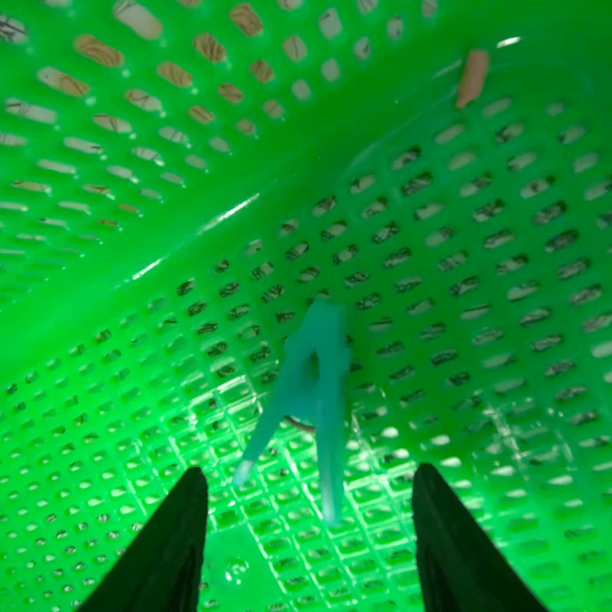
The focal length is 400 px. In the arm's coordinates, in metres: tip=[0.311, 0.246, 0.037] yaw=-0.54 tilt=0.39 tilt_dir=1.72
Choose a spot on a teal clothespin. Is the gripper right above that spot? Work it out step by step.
Teal clothespin: at (308, 397)
Where the gripper would land: (320, 449)
Offset right in the picture ~ -0.005 m
Offset up in the picture ~ 0.011 m
Picture right, in the arm's axes = (cos(yaw), sin(yaw)) = (cos(-0.54), sin(-0.54)) = (0.858, -0.514)
Picture up, in the arm's axes = (-sin(yaw), cos(yaw)) = (0.514, 0.858)
Move = offset right * picture right + offset up * picture up = -0.005 * (0.858, -0.514) + 0.011 * (0.514, 0.858) = (0.001, 0.012) m
New position = tip + move = (0.311, 0.246) + (0.001, 0.012) = (0.312, 0.258) m
Length of the move = sqrt(0.001**2 + 0.012**2) = 0.012 m
Lined up (within 0.02 m)? 0.012 < 0.02, so yes
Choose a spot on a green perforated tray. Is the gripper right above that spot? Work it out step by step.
Green perforated tray: at (95, 134)
Where the gripper would land: (320, 449)
Offset right in the picture ~ -0.043 m
Offset up in the picture ~ 0.076 m
Picture right, in the arm's axes = (cos(yaw), sin(yaw)) = (cos(-0.54), sin(-0.54)) = (0.858, -0.514)
Picture up, in the arm's axes = (-sin(yaw), cos(yaw)) = (0.514, 0.858)
Move = offset right * picture right + offset up * picture up = -0.043 * (0.858, -0.514) + 0.076 * (0.514, 0.858) = (0.002, 0.087) m
New position = tip + move = (0.311, 0.246) + (0.002, 0.087) = (0.313, 0.333) m
Length of the move = sqrt(0.002**2 + 0.087**2) = 0.087 m
Lined up (within 0.02 m)? 0.087 >= 0.02, so no
